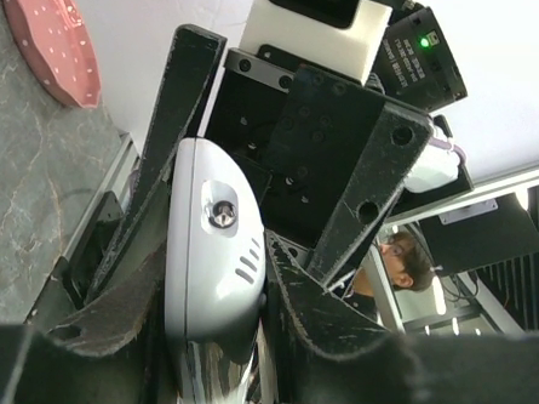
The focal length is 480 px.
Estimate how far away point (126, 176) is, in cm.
71.7
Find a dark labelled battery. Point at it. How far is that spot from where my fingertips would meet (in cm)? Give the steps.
Where the fingertips would meet: pixel (220, 241), depth ≈ 14.9 cm
Dark labelled battery: pixel (416, 68), depth ≈ 25.8 cm
Ahead = object depth − fingertip depth = 25.8 − 14.9 = 10.9 cm
Right of the fingertips ≈ 10.5 cm
Down from the fingertips ≈ -8.0 cm
Distance = √(ahead² + right² + down²) = √(10.9² + 10.5² + (-8.0)²) = 17.1 cm
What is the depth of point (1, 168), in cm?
39.9
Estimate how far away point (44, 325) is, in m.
0.39
